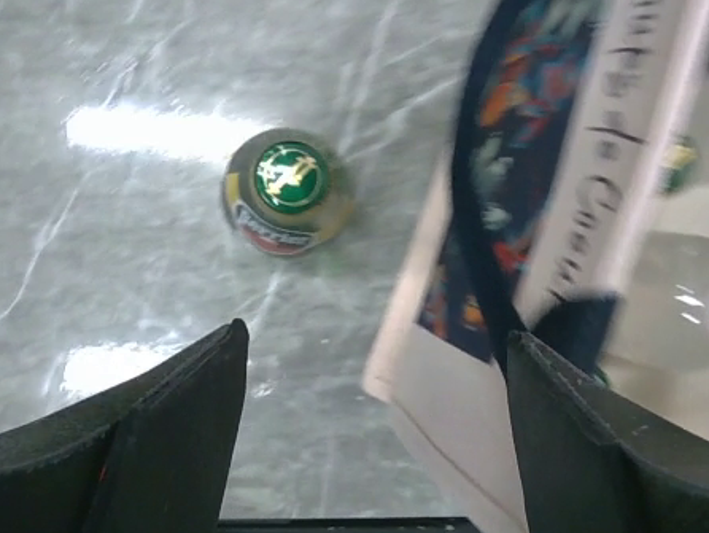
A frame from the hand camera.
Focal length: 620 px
**Does the camera see the spot at pixel (113, 85) at a greater distance than the spot at pixel (568, 242)?**
yes

**How far is the spot at pixel (484, 525) away from the spot at pixel (113, 85)?**
About 12.6 in.

**From the camera, how far is the spot at pixel (189, 298)?**
Roughly 15.5 in.

**Of the two, the spot at pixel (576, 18) and the spot at pixel (571, 471), which is closest to the camera?**
The spot at pixel (571, 471) is in front.

